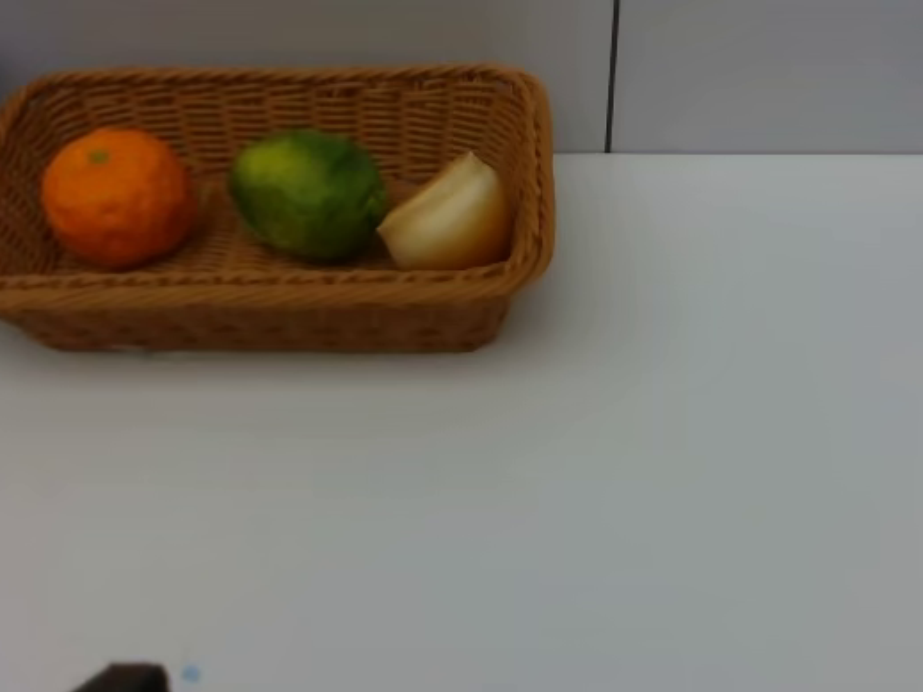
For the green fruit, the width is eight centimetres.
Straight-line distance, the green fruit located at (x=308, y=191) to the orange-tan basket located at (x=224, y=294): eight centimetres.
